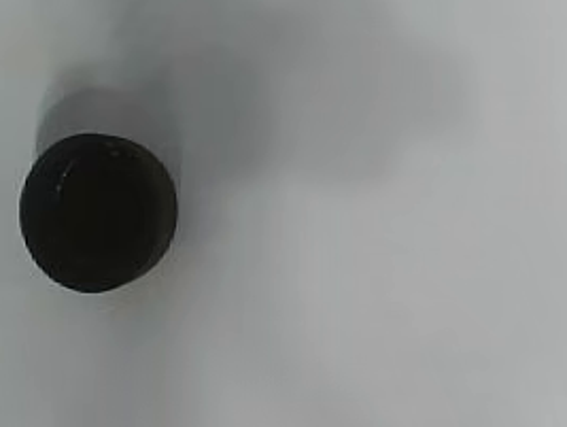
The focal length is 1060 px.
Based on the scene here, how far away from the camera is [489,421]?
32.9 centimetres

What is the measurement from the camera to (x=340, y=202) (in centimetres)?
33.6

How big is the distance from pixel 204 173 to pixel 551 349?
0.391 feet

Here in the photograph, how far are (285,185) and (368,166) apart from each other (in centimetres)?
2.7

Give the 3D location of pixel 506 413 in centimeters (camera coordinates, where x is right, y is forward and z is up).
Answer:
(6.6, 32.8, -5.9)

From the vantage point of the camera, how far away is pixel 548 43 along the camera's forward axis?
0.32 meters

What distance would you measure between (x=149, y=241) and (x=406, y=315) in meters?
0.08

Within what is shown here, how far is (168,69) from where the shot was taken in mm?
345

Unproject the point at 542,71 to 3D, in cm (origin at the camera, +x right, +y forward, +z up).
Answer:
(7.7, 31.9, 4.3)

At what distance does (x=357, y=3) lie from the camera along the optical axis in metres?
0.33

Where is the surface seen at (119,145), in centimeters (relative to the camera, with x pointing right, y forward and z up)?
(-4.9, 31.3, 2.0)

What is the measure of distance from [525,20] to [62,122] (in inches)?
6.05

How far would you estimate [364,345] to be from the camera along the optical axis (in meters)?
0.34

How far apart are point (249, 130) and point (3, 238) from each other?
0.10m

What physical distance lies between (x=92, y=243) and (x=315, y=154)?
76 millimetres

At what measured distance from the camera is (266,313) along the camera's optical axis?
0.34m

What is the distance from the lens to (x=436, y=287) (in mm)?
331

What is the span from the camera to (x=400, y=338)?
0.33m
